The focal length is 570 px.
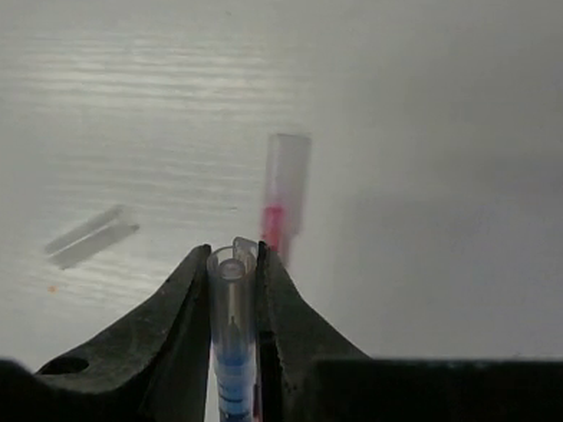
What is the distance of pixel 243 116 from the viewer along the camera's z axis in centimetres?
23.7

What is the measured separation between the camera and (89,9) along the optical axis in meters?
0.239

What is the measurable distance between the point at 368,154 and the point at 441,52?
0.157 feet

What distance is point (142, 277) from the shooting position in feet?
0.861

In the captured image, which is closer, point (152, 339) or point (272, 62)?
point (152, 339)

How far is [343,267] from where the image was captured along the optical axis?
24.3 centimetres

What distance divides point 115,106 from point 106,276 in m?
0.080

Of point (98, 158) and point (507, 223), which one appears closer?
point (507, 223)

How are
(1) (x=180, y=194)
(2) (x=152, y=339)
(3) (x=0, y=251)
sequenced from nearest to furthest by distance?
1. (2) (x=152, y=339)
2. (1) (x=180, y=194)
3. (3) (x=0, y=251)

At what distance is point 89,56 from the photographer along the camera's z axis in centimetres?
24.4

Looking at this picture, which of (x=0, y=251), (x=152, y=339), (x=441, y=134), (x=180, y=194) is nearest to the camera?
(x=152, y=339)

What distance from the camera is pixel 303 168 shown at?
0.775ft

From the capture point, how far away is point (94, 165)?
0.837 feet

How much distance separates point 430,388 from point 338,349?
52 mm

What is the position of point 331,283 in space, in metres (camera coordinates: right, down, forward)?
(0.021, 0.031, 0.245)

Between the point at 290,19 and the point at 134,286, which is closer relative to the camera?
the point at 290,19

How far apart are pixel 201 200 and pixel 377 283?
0.274ft

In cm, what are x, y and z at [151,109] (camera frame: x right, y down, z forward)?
(-5.7, -4.4, 24.4)

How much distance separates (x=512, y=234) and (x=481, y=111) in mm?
50

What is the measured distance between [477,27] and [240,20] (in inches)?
3.62

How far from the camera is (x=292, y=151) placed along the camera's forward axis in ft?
0.773

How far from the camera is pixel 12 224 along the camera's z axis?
0.887 feet

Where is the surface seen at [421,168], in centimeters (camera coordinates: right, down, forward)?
(5.5, -1.7, 22.7)
